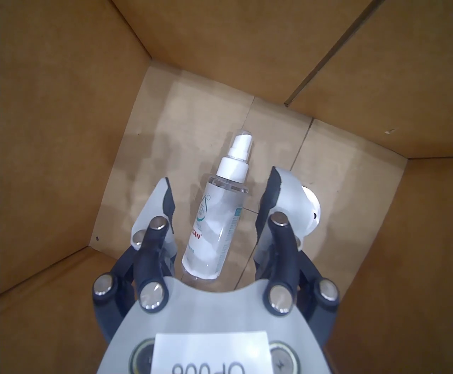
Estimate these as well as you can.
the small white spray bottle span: 13.4 cm
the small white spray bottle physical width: 3.5 cm
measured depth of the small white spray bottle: 14.1 cm
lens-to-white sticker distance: 4.9 cm
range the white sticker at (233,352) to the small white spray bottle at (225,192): 10.1 cm
